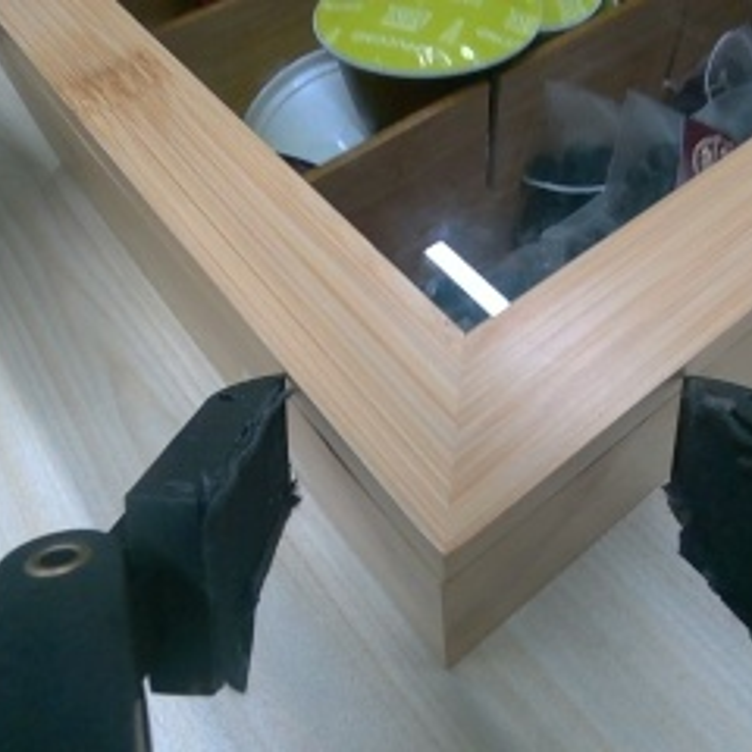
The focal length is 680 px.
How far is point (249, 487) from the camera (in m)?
0.08
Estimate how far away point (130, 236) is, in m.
0.19
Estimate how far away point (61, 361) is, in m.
0.21
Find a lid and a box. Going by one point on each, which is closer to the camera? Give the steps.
Lid: at (396, 39), depth ~ 15.1 cm
Box: at (484, 437), depth ~ 9.2 cm
Depths: 9.2 < 15.1
Answer: box
